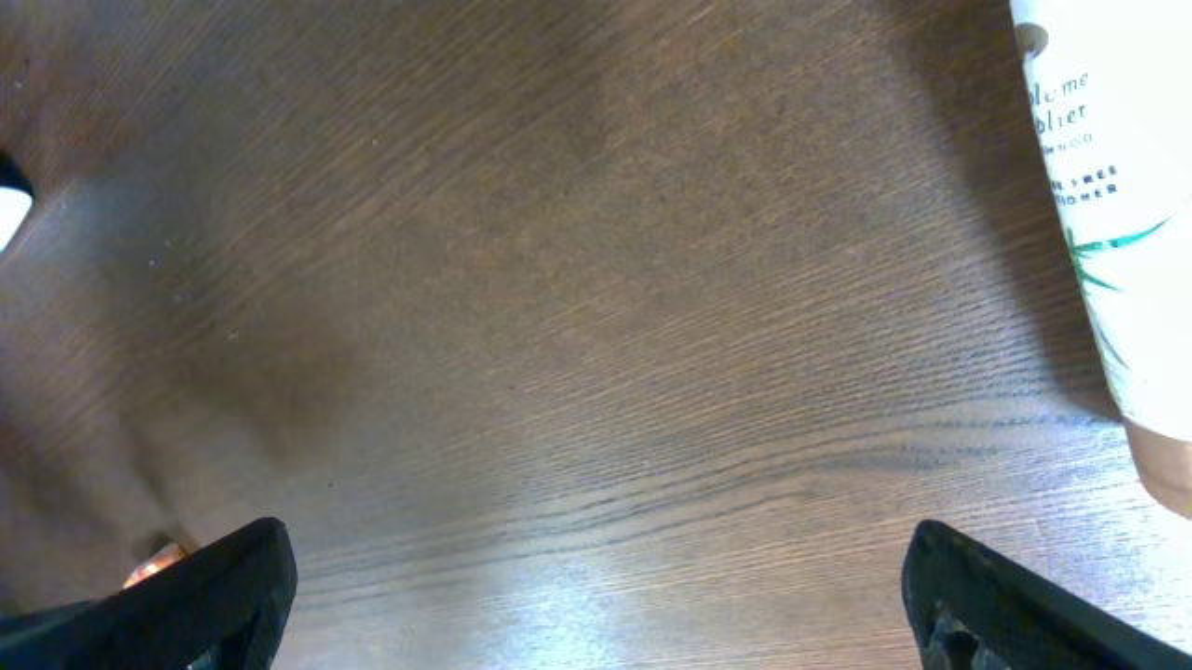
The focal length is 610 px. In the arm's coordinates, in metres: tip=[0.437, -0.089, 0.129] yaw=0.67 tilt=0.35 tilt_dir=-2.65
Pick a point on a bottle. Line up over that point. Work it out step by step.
Bottle: pixel (1103, 47)
Spot straight below the gripper: (723, 302)
Offset right in the picture ≈ 0.076 m
Offset up in the picture ≈ 0.077 m
Picture right, in the arm's axes = (cos(yaw), sin(yaw)) = (cos(0.67), sin(0.67)) = (0.784, 0.621)
Picture up, in the arm's axes = (-sin(yaw), cos(yaw)) = (-0.621, 0.784)
Move = offset right × picture right + offset up × picture up = 0.076 × (0.784, 0.621) + 0.077 × (-0.621, 0.784) = (0.012, 0.108) m
New position = tip + move = (0.437, -0.089) + (0.012, 0.108) = (0.449, 0.019) m
Distance to move = √(0.012² + 0.108²) = 0.109 m
Lined up already (within 0.02 m)? 0.109 ≥ 0.02, so no
